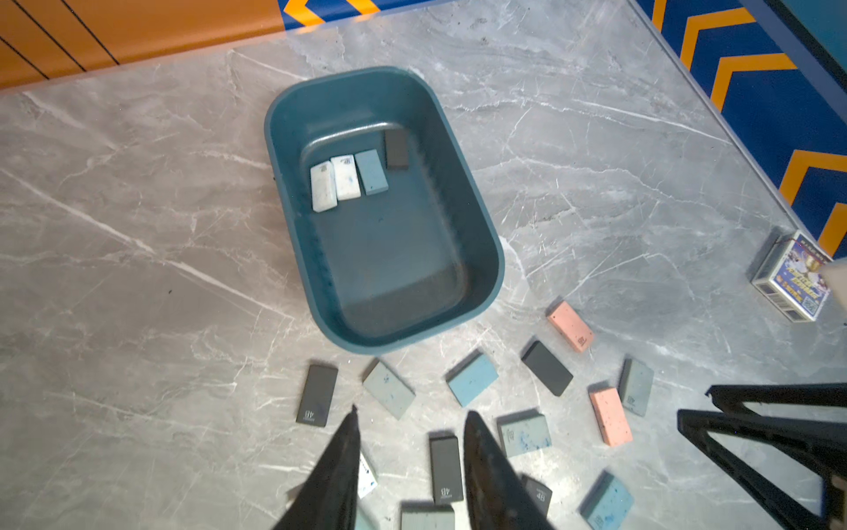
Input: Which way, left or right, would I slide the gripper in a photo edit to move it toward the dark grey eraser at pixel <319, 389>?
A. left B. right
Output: A.
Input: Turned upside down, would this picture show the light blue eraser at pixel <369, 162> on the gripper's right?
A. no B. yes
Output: B.
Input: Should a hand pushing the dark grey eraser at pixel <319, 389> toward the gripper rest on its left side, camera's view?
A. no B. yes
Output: B.
